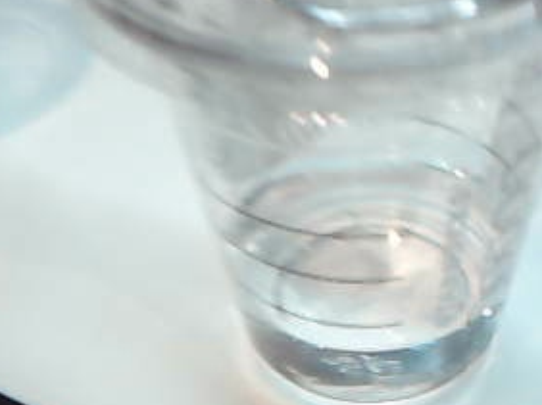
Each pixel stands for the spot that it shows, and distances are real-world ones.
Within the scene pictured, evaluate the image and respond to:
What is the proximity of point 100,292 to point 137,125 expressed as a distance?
7.5 centimetres

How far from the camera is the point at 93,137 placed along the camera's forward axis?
28.9cm

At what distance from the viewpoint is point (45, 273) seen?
242 mm

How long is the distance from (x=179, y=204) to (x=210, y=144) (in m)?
0.03

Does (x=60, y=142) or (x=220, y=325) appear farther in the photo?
(x=60, y=142)

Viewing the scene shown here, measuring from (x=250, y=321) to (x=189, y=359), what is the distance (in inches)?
0.75

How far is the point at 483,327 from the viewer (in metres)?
0.21

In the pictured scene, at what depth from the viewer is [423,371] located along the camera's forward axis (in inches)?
8.02

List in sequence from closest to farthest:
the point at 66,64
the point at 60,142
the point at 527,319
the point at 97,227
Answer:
the point at 527,319 → the point at 97,227 → the point at 60,142 → the point at 66,64

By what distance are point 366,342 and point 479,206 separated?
0.06 m

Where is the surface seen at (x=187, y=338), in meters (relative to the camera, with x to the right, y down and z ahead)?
(-0.021, 0.034, 0.219)

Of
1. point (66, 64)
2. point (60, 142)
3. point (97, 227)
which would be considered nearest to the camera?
point (97, 227)

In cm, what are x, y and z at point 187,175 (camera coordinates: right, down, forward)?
(-2.5, -0.8, 27.0)

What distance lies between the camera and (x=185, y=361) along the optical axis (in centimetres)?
21.3

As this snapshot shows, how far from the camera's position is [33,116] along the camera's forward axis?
0.30 metres

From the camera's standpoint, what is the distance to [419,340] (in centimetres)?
21.1

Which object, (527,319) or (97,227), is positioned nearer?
(527,319)

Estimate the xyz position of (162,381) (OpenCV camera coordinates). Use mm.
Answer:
(-26, 43, 209)

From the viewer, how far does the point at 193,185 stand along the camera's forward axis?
0.873 feet

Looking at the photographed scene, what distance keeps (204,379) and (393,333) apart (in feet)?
0.16

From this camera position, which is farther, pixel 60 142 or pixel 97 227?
pixel 60 142

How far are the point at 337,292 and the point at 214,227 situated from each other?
4.4 cm

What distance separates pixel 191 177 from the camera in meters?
0.27
